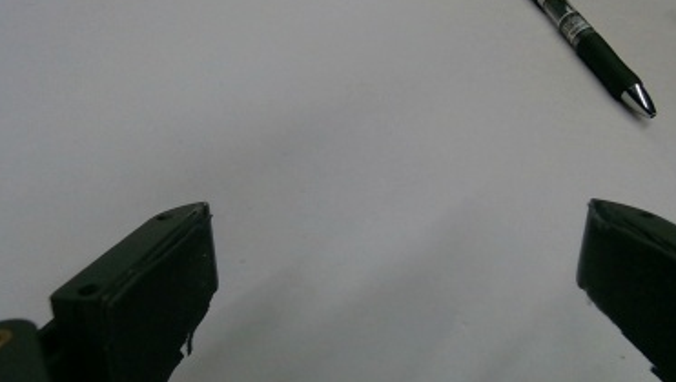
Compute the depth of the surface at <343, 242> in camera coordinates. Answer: 13.5 centimeters
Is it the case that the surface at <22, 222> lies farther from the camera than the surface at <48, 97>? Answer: no
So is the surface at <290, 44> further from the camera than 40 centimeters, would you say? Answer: no
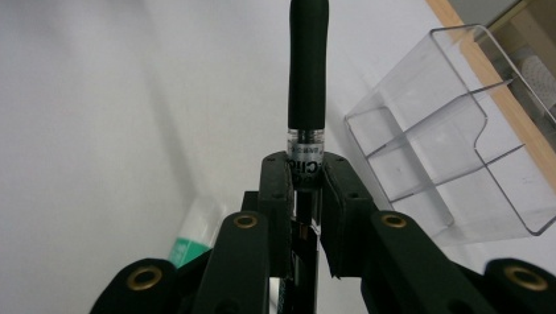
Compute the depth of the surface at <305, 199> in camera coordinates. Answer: 9.2 centimeters
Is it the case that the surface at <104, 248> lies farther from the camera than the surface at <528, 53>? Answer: no
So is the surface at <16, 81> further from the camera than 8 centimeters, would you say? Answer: yes
